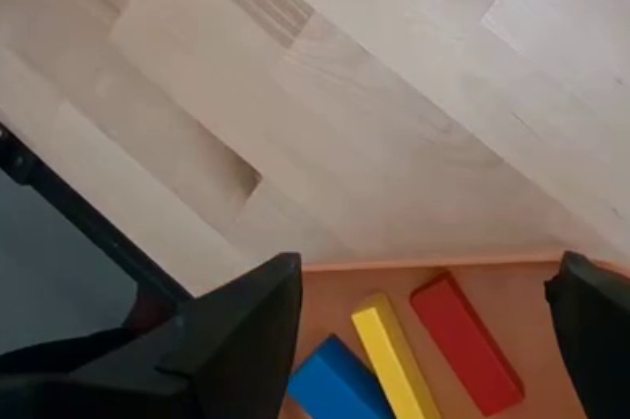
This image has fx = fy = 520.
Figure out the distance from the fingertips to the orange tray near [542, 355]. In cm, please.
20.4 centimeters
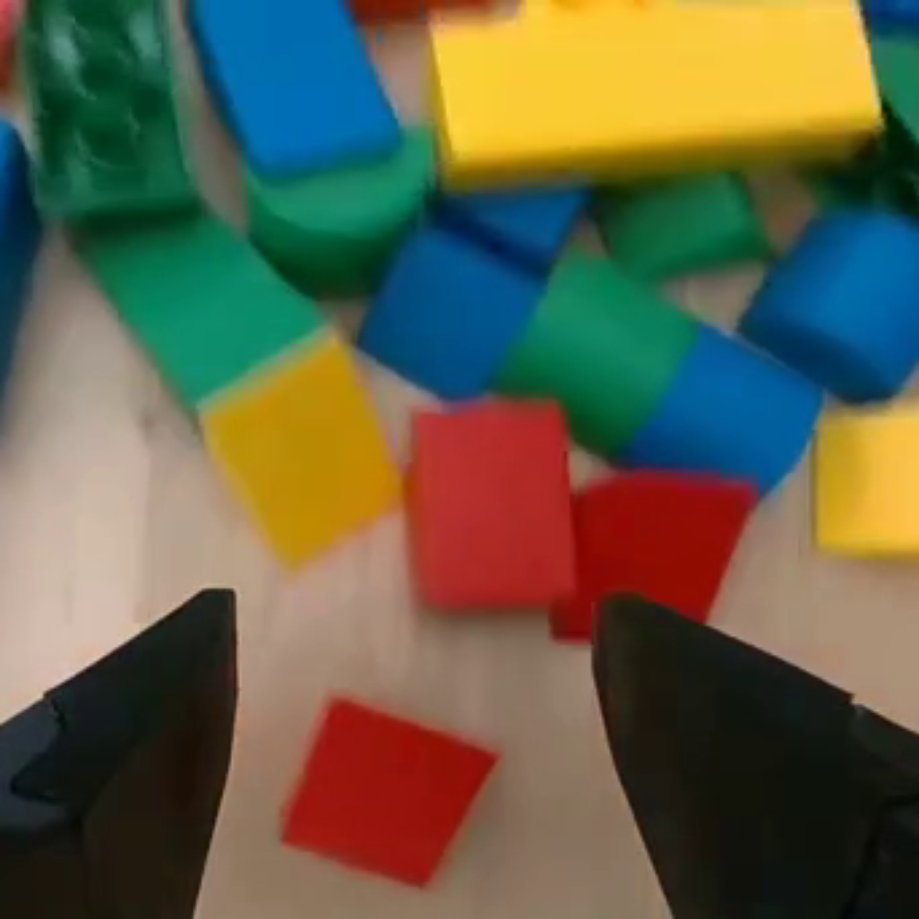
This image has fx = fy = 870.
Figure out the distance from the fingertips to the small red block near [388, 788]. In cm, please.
6.5 centimeters
